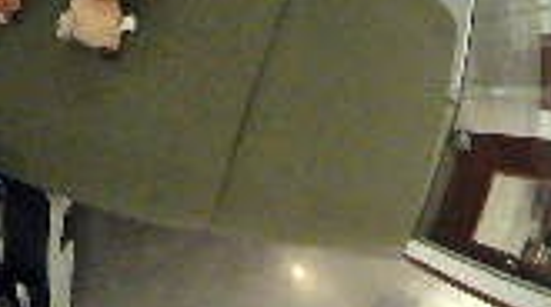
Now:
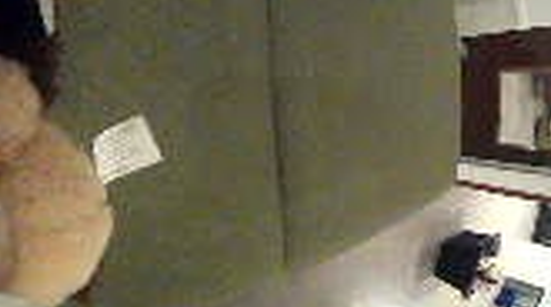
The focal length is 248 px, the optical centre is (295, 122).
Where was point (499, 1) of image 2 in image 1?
[520, 110]
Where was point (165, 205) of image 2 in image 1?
[148, 115]
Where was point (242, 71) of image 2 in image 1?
[241, 54]
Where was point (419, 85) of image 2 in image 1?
[387, 132]
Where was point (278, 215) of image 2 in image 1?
[223, 170]
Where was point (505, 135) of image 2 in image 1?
[484, 236]
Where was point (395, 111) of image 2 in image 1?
[355, 142]
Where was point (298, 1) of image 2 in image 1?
[302, 26]
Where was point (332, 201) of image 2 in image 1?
[271, 185]
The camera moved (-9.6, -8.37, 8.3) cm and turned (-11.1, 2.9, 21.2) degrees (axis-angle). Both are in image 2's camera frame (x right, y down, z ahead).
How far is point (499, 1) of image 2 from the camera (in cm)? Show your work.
Same point in image 1: (520, 110)
Lens distortion: too large to triangulate
Estimated depth ≈ 118.5 cm
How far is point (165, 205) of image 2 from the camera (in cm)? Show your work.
Same point in image 1: (148, 115)
Lens distortion: too large to triangulate
Estimated depth ≈ 25.3 cm
